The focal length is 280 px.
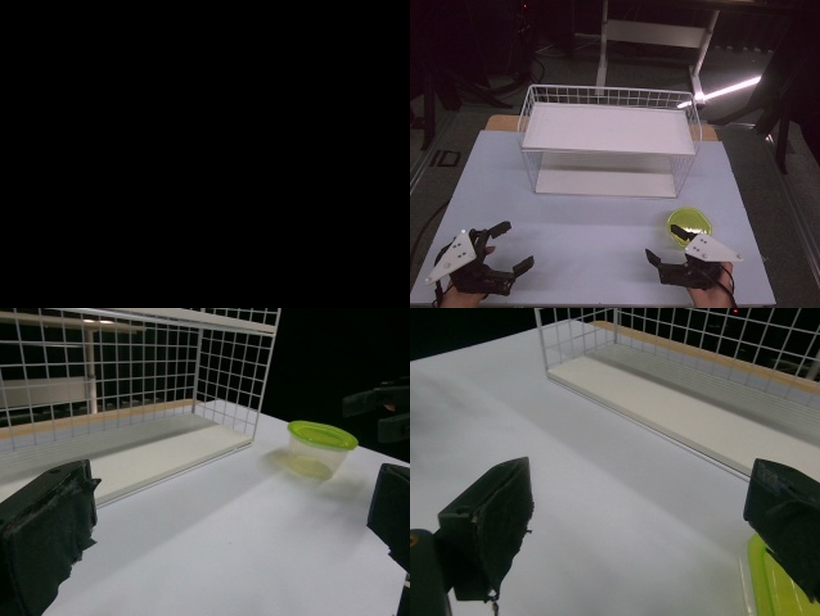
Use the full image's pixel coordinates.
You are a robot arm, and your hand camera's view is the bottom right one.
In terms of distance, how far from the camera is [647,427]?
325 mm

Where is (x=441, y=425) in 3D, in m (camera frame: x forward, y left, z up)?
(0.330, 0.209, 0.044)

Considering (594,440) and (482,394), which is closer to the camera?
(594,440)

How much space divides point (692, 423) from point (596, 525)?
16.3 cm

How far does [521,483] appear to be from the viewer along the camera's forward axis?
87 millimetres

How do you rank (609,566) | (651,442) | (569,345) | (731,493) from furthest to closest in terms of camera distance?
1. (569,345)
2. (651,442)
3. (731,493)
4. (609,566)

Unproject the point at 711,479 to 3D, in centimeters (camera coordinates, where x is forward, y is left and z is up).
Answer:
(26.9, -9.3, -1.7)

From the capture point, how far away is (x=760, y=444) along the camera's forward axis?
0.287m

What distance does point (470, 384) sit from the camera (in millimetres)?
406

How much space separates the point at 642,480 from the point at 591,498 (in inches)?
2.08

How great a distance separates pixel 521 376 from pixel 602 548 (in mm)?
321

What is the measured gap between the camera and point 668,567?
7.94 inches

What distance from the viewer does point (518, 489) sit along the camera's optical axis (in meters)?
0.084

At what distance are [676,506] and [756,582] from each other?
0.273 feet

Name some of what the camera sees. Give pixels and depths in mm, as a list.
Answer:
- green lid (774, 590): 184 mm

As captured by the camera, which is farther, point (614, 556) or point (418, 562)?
point (614, 556)

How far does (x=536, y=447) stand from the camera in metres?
0.302

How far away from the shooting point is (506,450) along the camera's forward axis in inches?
11.66
